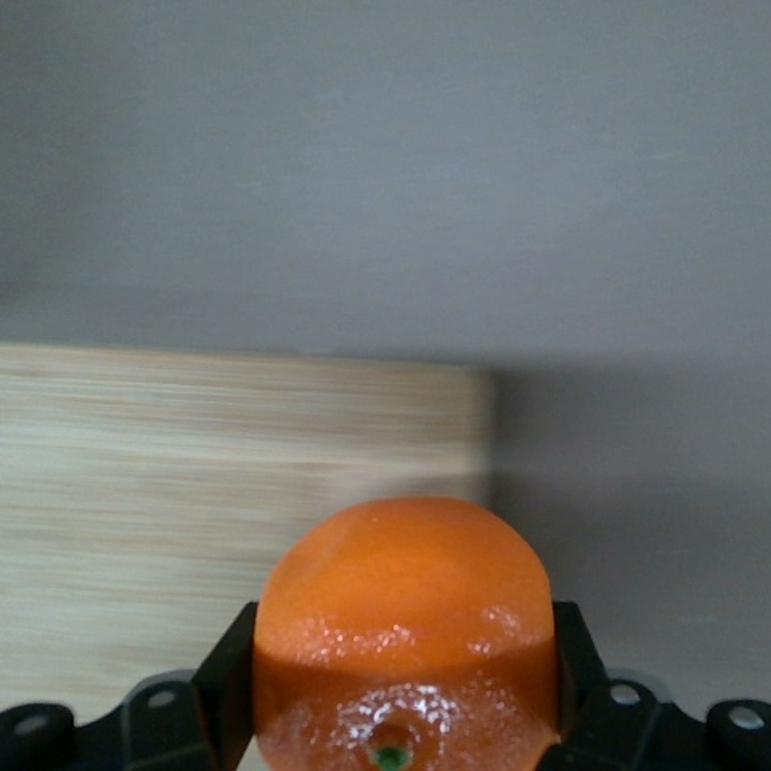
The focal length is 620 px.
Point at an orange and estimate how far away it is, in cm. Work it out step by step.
Location: (403, 649)
Edges: (256, 634), (553, 634)
Size in pixels = 553 - 256 = 297 px
True size ≈ 6.4 cm
Distance = focal length × true size / size in pixels = 620 × 6.4 / 297 = 13.4 cm
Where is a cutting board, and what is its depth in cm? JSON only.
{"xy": [121, 493], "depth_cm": 21.6}
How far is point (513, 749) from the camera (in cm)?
12.6
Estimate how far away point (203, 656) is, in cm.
22.6
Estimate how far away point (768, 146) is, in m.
0.209
